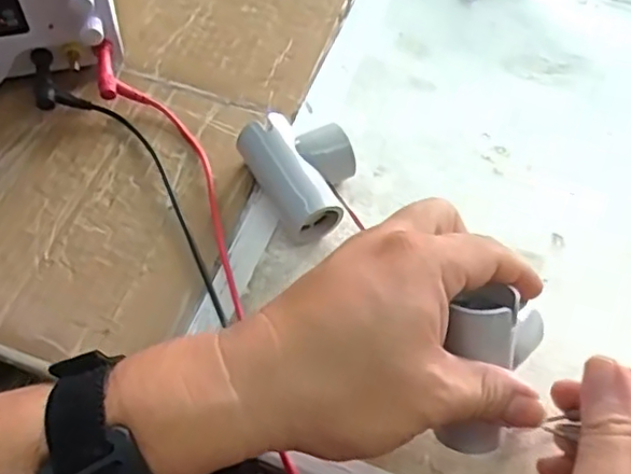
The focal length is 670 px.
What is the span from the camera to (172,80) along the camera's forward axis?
44.9cm

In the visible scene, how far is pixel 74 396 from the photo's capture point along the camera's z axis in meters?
0.246

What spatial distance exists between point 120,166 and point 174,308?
0.103 m

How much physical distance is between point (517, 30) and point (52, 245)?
0.354 m

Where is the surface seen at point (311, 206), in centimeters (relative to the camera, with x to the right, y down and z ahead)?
(-0.2, -1.7, 36.3)

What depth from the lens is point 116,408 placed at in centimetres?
23.7

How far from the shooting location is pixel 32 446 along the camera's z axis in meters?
0.230

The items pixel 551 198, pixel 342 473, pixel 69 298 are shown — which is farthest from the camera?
pixel 551 198

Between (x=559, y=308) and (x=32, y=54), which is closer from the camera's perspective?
(x=559, y=308)

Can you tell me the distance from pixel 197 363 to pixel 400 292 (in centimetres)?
7.9

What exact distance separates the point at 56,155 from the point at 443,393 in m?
0.284

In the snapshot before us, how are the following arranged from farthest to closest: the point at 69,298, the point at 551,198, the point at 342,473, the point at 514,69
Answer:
the point at 514,69, the point at 551,198, the point at 69,298, the point at 342,473

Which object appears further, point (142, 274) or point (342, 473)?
point (142, 274)

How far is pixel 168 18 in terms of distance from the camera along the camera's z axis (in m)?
0.479

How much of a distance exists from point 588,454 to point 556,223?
0.574 ft

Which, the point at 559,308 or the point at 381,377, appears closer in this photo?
the point at 381,377

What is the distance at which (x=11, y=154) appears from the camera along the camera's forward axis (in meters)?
0.412

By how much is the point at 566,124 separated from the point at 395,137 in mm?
117

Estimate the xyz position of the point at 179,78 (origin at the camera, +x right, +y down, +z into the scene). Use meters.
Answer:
(-0.092, -0.107, 0.451)

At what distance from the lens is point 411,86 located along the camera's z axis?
1.513 ft

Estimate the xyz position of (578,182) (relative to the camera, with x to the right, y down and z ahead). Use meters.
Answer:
(0.166, -0.034, 0.422)

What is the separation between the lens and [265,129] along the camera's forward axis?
0.387m

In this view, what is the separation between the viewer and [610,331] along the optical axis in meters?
0.371
